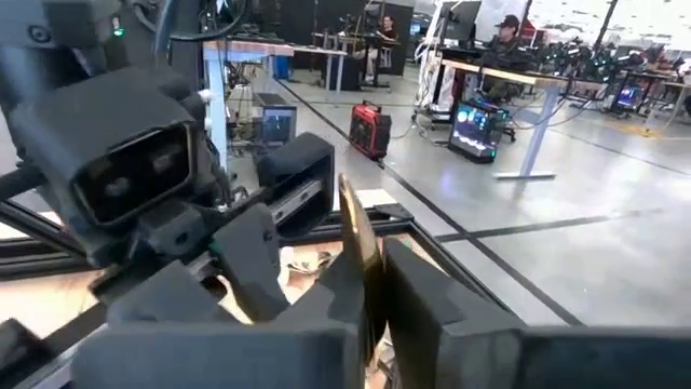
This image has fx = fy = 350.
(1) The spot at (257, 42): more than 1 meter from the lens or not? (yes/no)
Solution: yes
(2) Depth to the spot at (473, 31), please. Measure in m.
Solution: 3.892 meters
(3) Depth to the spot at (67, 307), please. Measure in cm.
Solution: 41.5 centimeters
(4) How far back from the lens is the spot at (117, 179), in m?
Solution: 0.124 meters
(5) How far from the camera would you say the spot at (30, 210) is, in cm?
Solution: 43.6 centimeters
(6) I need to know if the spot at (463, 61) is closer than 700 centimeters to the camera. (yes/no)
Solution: yes
